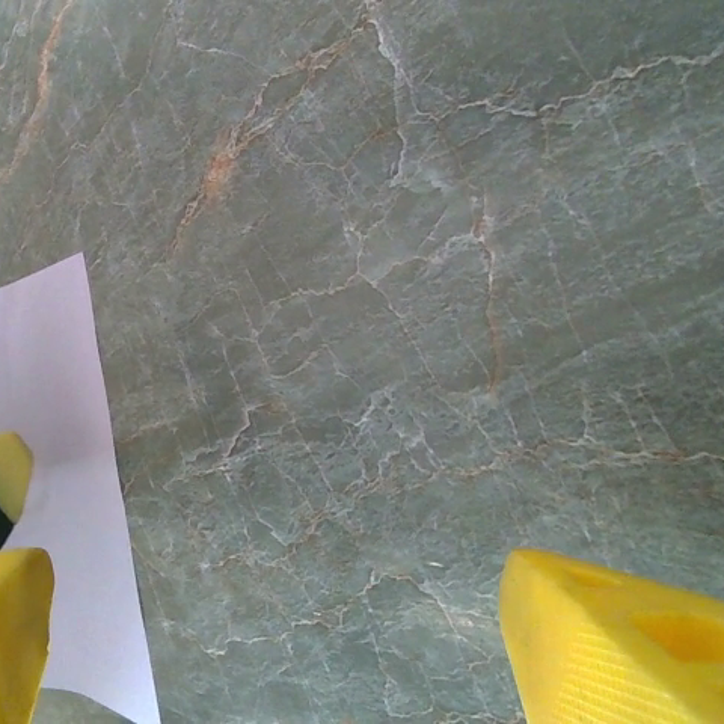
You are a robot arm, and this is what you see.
Estimate the camera's range to the paper at (14, 358). Tell me briefly. -> The depth is 280 mm.
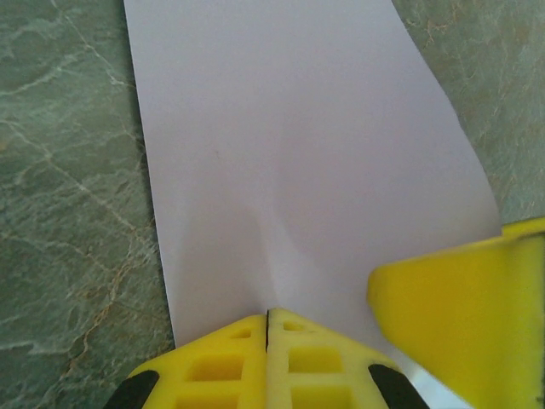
Estimate the camera's range to the paper at (312, 161). Tell me briefly. -> The depth is 107 mm.
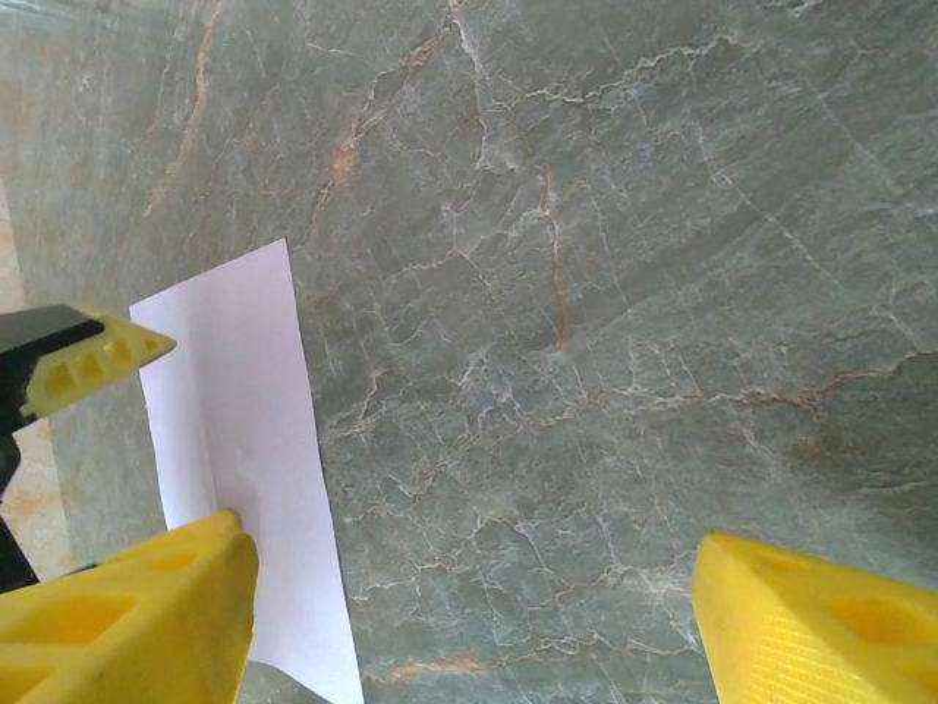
Estimate the camera's range to the paper at (229, 399). Tell me briefly. -> The depth is 272 mm.
